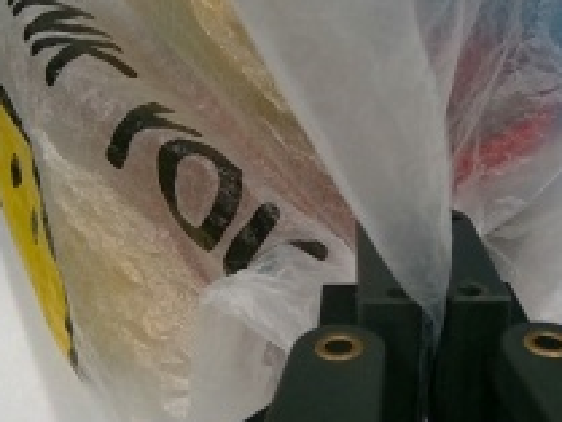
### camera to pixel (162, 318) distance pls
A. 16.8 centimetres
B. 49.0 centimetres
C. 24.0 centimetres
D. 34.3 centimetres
A. 16.8 centimetres

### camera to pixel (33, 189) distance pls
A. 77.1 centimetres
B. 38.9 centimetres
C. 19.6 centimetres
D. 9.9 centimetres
C. 19.6 centimetres

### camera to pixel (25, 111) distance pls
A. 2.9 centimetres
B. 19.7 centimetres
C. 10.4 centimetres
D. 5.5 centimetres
B. 19.7 centimetres

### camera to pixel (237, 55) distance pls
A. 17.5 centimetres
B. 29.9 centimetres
A. 17.5 centimetres

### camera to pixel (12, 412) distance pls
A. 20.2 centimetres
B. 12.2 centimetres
A. 20.2 centimetres

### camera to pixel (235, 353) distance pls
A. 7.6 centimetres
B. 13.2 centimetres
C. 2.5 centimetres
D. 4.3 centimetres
B. 13.2 centimetres

